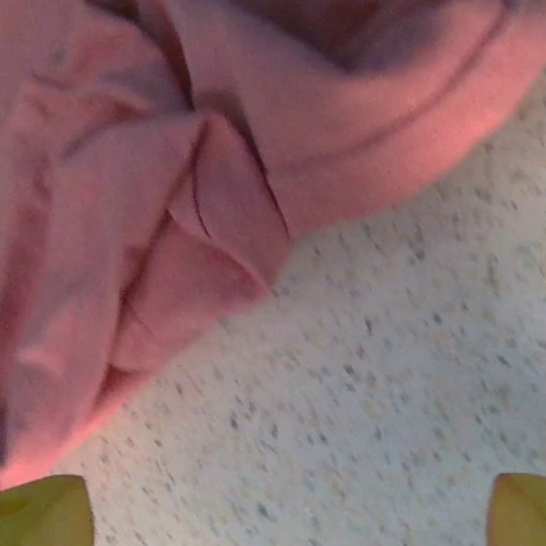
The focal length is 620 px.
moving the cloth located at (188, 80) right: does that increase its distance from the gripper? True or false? False
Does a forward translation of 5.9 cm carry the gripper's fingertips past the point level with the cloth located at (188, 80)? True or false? False
